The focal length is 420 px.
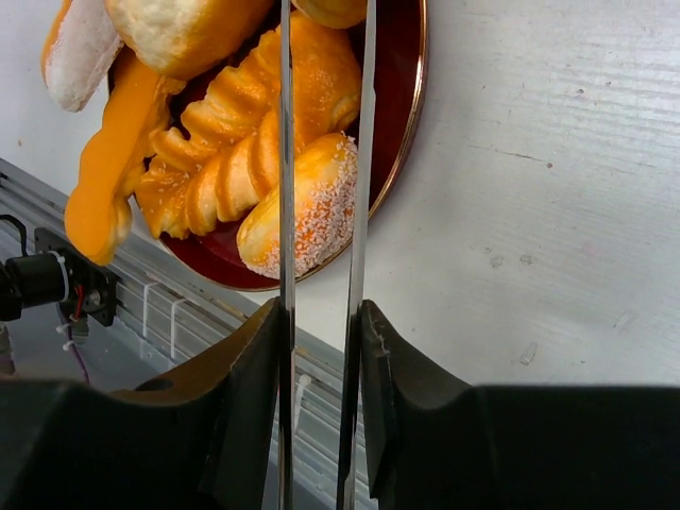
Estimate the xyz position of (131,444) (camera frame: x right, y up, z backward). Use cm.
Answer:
(-2.1, -1.9, -4.2)

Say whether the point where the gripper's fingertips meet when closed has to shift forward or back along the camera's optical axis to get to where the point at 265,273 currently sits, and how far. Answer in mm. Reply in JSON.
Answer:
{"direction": "forward", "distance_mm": 105}

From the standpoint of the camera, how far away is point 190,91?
323mm

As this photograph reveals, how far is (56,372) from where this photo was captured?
63.0 centimetres

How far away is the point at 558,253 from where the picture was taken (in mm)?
207

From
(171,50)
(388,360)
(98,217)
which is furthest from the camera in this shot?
(98,217)

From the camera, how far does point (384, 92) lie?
0.23 m

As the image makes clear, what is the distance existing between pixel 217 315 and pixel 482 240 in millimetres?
264

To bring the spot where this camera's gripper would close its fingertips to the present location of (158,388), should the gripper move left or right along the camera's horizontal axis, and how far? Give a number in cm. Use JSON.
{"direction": "left", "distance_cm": 2.4}

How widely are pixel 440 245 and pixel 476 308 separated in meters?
0.04

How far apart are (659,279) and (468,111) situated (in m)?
0.12

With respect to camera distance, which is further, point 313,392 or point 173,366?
point 173,366

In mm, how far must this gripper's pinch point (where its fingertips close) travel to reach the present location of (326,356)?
176

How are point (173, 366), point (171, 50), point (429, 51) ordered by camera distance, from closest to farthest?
point (429, 51), point (171, 50), point (173, 366)

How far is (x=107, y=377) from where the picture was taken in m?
0.53

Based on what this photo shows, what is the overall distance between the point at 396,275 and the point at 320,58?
13.2 cm

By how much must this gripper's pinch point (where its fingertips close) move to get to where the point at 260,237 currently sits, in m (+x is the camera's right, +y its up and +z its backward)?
(-0.038, 0.030, -0.081)

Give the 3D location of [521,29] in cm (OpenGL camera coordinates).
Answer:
(8.7, 11.2, -19.9)

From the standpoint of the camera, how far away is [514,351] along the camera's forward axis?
0.23 metres

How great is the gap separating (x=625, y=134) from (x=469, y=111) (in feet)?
0.24

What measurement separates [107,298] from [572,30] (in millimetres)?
502

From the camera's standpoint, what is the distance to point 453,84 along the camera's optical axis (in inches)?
8.73

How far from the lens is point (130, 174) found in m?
0.34

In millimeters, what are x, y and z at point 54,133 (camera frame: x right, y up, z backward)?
(-348, 156, -500)

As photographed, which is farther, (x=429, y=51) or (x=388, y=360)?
(x=429, y=51)

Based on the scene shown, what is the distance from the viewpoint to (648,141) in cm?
17.8
